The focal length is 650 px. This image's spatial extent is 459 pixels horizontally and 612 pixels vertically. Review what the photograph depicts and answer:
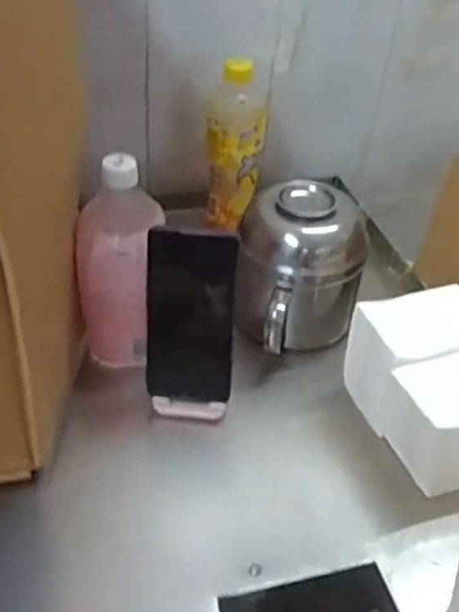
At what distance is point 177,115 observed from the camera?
782 mm

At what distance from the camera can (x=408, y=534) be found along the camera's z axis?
525 millimetres

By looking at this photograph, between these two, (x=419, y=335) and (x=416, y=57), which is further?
(x=416, y=57)

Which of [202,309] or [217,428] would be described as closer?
[217,428]

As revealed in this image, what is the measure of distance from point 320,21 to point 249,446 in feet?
1.625

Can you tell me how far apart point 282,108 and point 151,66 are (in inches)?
6.82

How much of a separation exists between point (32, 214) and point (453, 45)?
0.632m

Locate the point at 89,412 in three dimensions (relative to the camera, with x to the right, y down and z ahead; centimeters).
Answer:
(-13.2, 10.0, 61.1)

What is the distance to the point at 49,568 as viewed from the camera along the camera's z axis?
53.9 centimetres

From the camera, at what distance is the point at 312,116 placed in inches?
32.83

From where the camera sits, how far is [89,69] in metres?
0.678

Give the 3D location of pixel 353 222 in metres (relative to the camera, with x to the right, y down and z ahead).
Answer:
(0.121, -0.082, 0.638)

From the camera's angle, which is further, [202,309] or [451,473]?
[202,309]

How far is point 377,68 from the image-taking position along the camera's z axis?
2.678 ft

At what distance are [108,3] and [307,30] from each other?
0.776ft

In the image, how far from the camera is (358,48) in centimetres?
79.3

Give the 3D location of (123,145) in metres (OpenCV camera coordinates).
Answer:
(-0.128, -0.193, 0.780)

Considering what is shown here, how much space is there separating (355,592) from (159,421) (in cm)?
24.2

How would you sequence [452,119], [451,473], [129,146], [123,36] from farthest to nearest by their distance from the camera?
[452,119] > [129,146] > [123,36] > [451,473]

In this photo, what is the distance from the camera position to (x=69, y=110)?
0.428 m

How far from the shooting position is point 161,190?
2.739 ft

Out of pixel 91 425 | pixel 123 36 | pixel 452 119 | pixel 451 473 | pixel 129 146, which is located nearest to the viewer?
pixel 451 473

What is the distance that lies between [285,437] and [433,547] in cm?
15.7
